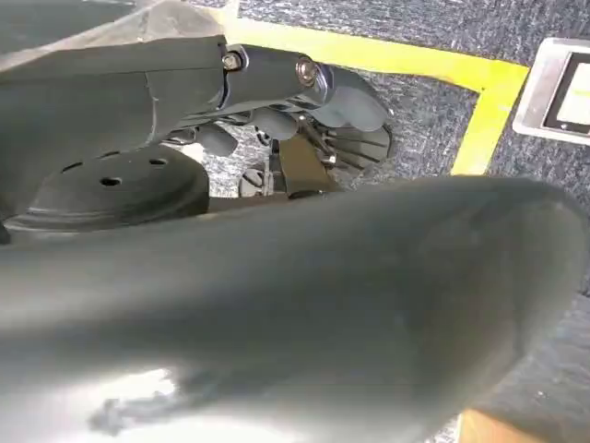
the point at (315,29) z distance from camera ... 58.4 cm
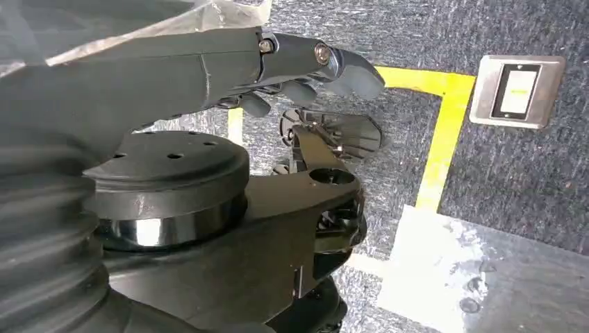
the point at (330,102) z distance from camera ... 63.3 cm
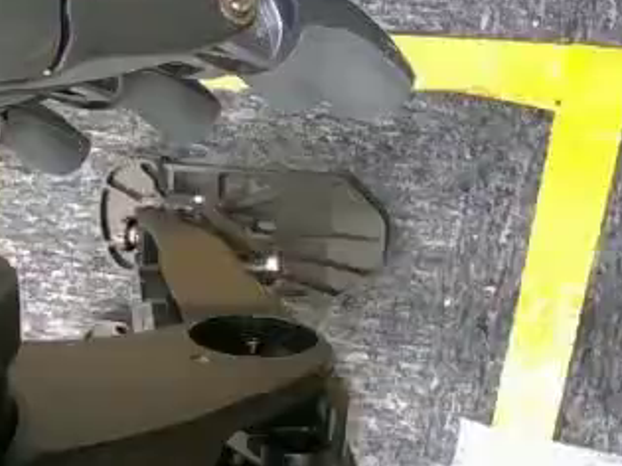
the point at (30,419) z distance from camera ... 20.7 cm
